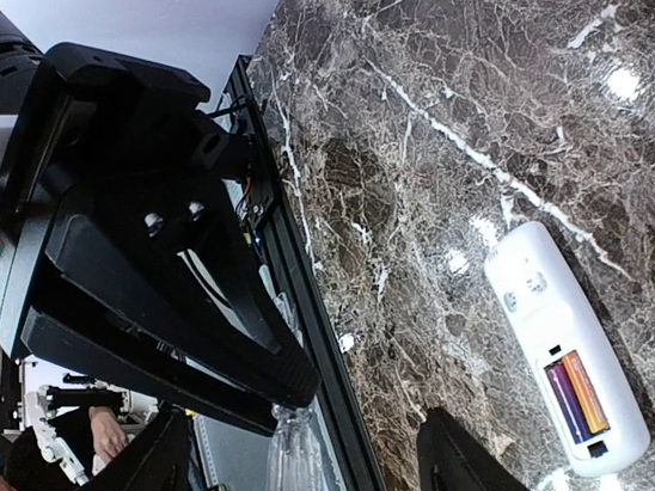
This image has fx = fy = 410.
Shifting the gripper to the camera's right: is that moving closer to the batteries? yes
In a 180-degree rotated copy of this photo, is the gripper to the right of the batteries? yes
